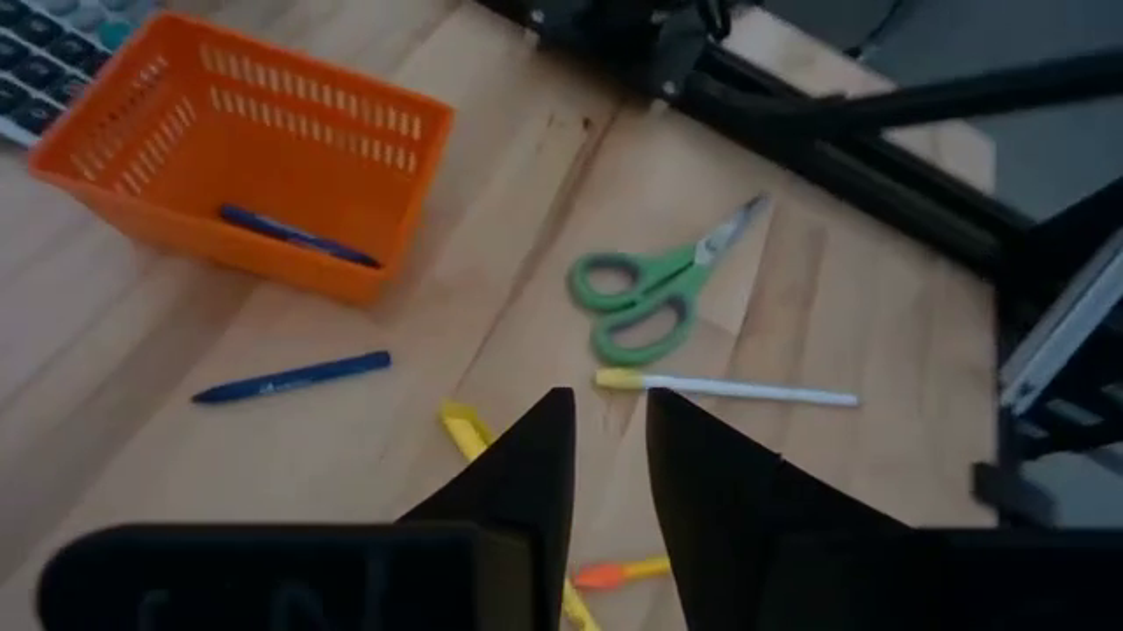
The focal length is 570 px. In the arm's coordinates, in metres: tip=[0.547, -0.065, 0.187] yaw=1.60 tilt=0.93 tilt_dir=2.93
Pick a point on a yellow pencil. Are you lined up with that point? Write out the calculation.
Yellow pencil: at (464, 426)
Going straight down, the gripper lands at: (469, 560)
Gap right in the picture ~ -0.009 m
Gap up in the picture ~ 0.060 m
Picture right, in the arm's axes = (cos(yaw), sin(yaw)) = (cos(1.60), sin(1.60)) = (-0.029, 1.000)
Picture up, in the arm's axes = (-sin(yaw), cos(yaw)) = (-1.000, -0.029)
Move = gap right * picture right + gap up * picture up = -0.009 * (-0.029, 1.000) + 0.060 * (-1.000, -0.029) = (-0.060, -0.011) m
Target = tip + move = (0.547, -0.065) + (-0.060, -0.011) = (0.487, -0.076) m
Length of the move = sqrt((-0.060)**2 + (-0.011)**2) = 0.061 m
Lined up (within 0.02 m)? 0.061 >= 0.02, so no
